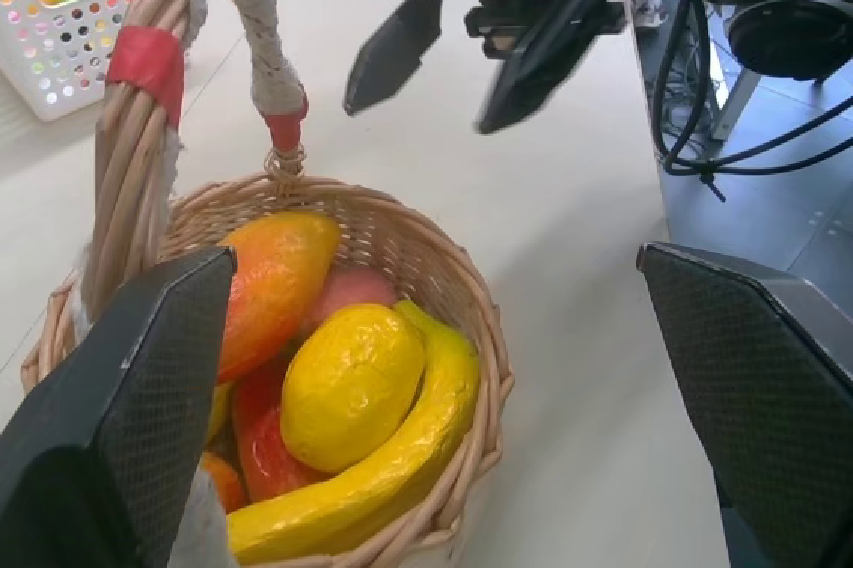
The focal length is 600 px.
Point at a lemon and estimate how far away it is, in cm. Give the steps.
Pixel: (356, 372)
Endpoints: (310, 466), (388, 309)
Size in the image = √((388 - 310)² + (466 - 309)²) = 175 px
Actual size ≈ 7.1 cm
Distance from the camera = focal length · actual size / size in the image = 600 · 7.1 / 175 = 24.3 cm
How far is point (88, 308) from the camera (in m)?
0.123
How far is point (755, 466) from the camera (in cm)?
7.2
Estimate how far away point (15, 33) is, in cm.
43.9
